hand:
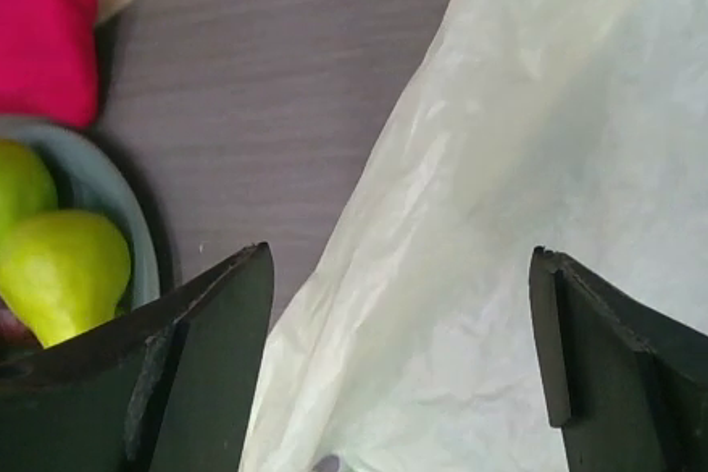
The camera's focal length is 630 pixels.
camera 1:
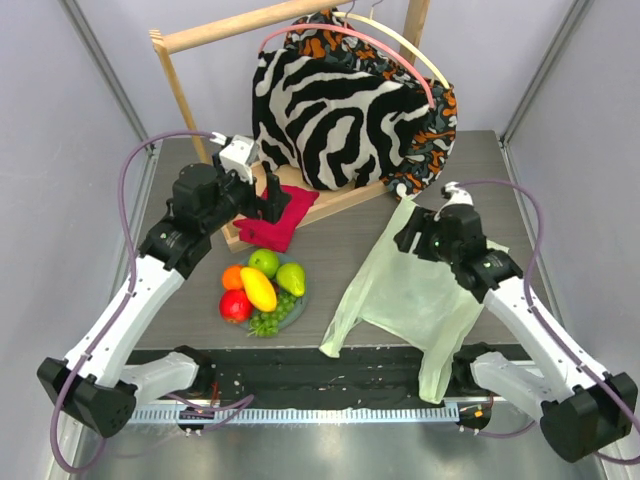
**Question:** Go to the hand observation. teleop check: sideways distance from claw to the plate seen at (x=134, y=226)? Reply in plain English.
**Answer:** The off-center distance of the plate seen at (x=134, y=226) from the gripper centerline is 165 mm to the left.

